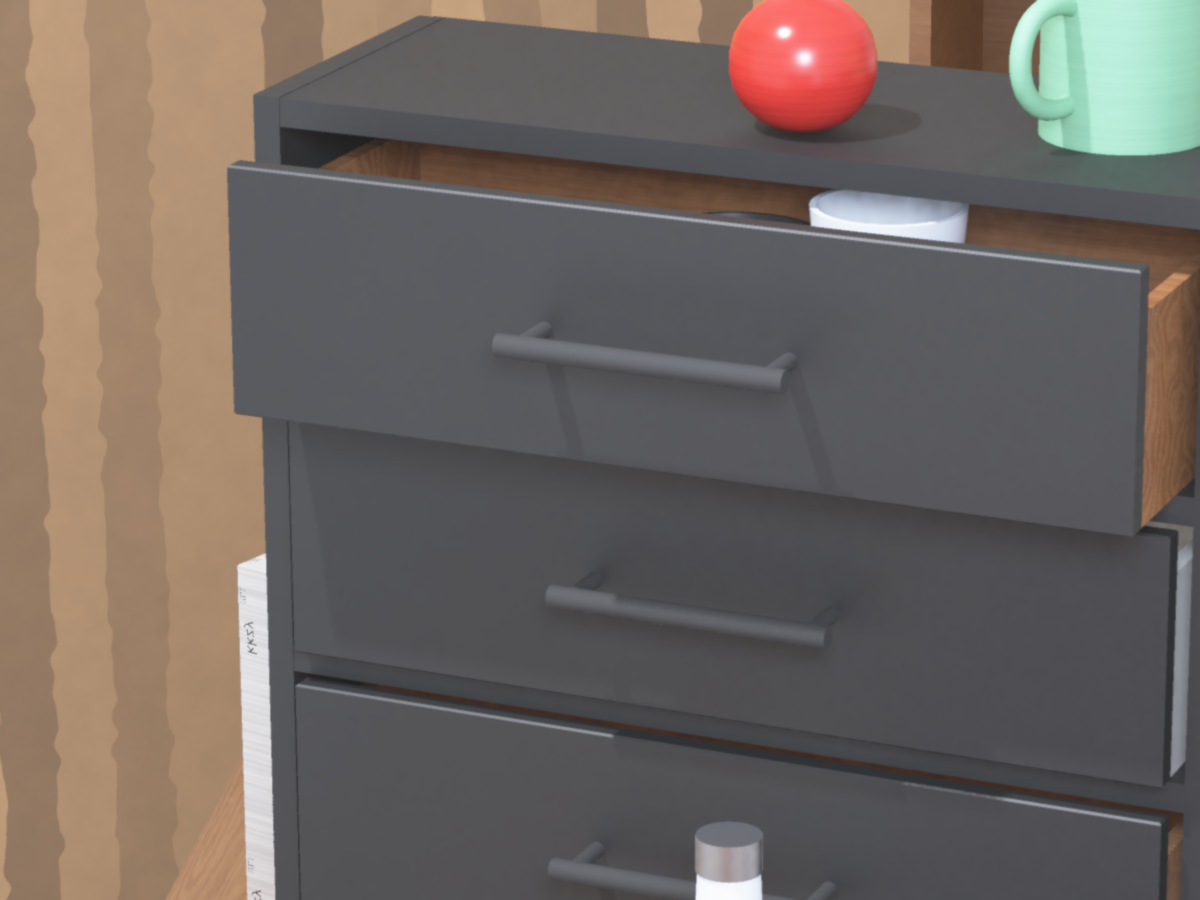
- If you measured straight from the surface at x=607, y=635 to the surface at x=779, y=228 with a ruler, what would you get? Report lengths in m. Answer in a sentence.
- It comes to 0.26 m.
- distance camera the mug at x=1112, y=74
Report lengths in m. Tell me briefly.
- Maybe 2.27 m.
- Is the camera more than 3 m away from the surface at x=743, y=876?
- no
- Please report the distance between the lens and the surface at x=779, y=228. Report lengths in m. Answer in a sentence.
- It's 2.22 m away.
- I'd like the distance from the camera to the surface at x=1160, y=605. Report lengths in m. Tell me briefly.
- Somewhere near 2.26 m.
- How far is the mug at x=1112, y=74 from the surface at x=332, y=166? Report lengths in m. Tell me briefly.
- Somewhere around 0.39 m.
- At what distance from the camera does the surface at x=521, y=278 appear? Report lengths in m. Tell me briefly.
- About 2.28 m from the camera.
